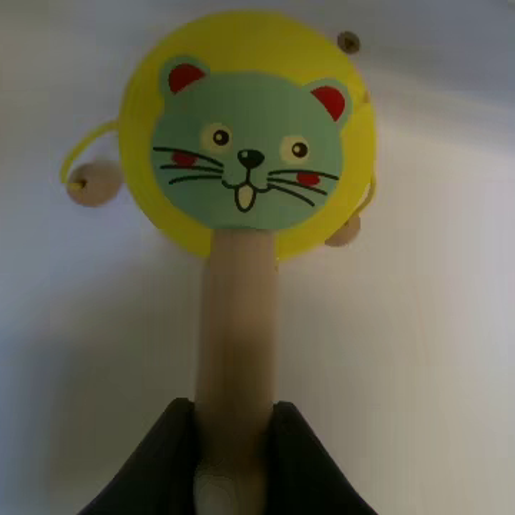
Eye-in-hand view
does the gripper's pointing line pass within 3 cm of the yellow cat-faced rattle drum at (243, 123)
no
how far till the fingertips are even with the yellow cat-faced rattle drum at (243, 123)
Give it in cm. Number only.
2.0
